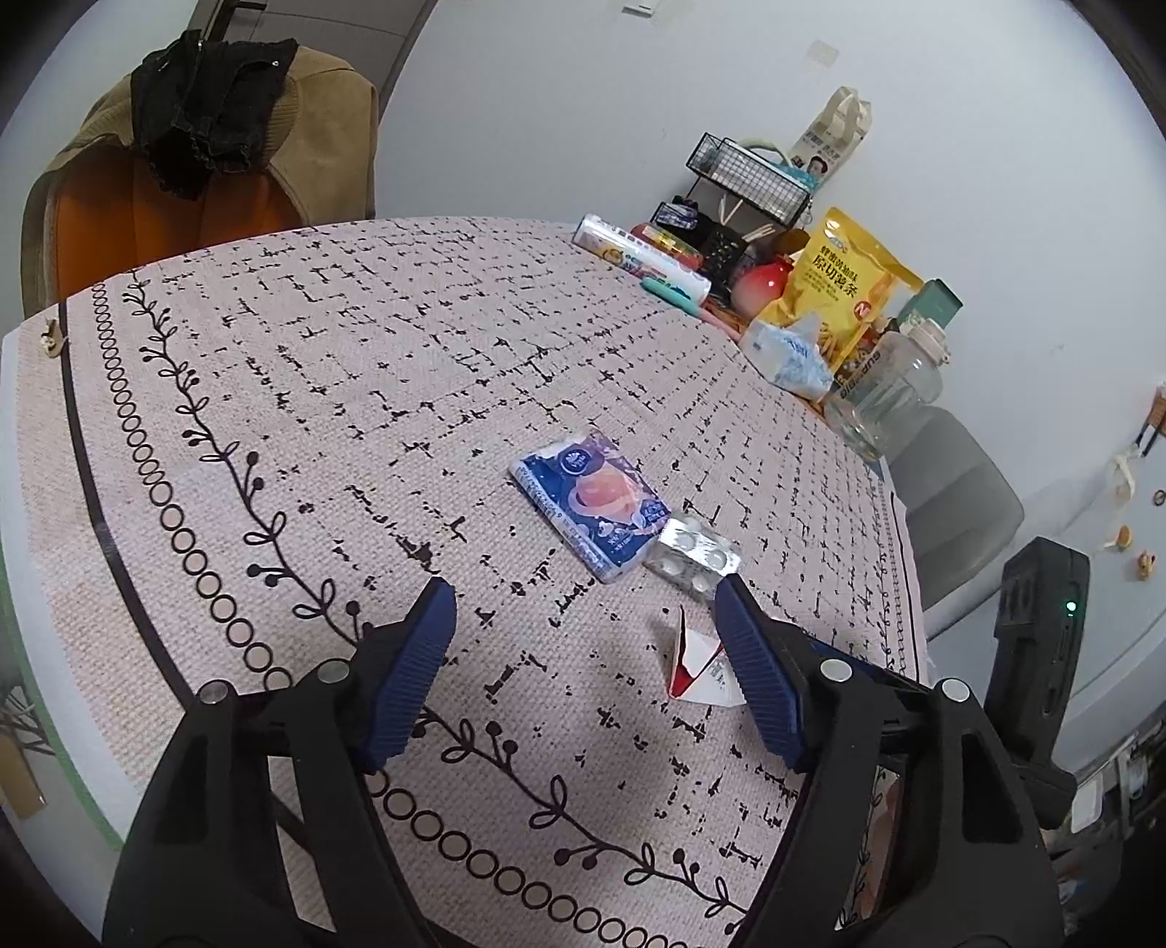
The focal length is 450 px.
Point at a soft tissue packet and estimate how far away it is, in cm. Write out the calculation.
Location: (581, 482)
Endpoints: (550, 445), (644, 557)
Size in pixels = √((644 − 550)² + (557 − 445)²) = 146 px
Physical size ≈ 7.1 cm
Depth = focal length × physical size ÷ size in pixels = 450 × 7.1 ÷ 146 = 21.9 cm
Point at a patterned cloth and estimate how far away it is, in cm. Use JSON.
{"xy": [297, 419], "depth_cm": 17.8}
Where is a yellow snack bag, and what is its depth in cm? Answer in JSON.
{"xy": [844, 278], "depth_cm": 61.8}
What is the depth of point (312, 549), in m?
0.145
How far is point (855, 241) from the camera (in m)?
0.586
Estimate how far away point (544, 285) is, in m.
0.416
